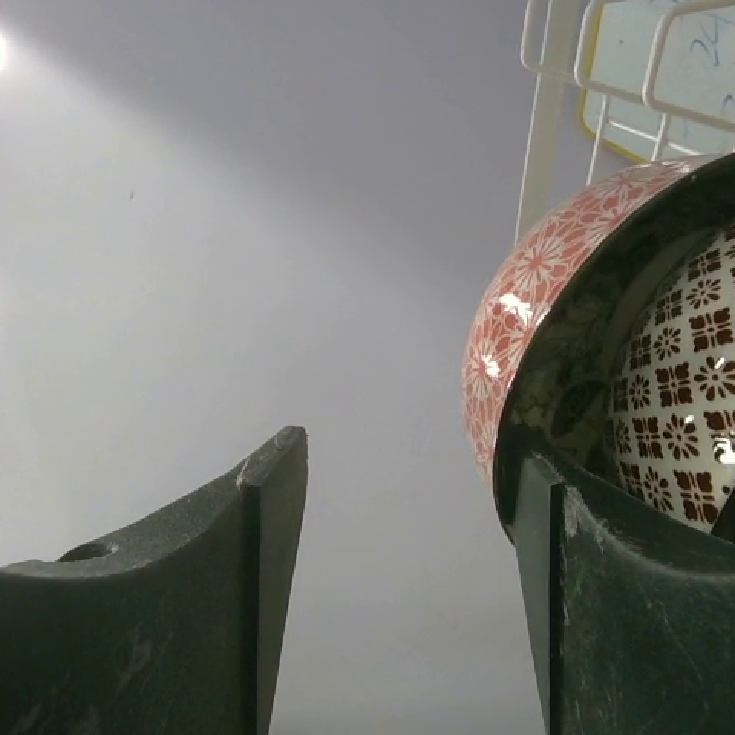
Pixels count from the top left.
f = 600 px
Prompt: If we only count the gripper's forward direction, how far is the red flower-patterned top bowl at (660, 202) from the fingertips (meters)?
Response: Around 0.035 m forward.

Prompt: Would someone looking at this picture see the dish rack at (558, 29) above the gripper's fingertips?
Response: Yes.

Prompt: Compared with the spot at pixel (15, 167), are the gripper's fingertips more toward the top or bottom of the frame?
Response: The gripper's fingertips are closer to the bottom edge than the spot at pixel (15, 167).

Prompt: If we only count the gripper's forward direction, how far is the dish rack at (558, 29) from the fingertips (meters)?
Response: Around 0.183 m forward.

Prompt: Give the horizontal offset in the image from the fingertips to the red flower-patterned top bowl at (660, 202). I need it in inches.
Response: 2.3 in right, more or less.

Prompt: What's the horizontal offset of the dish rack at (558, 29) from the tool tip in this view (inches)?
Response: Probably 2.5 in right.

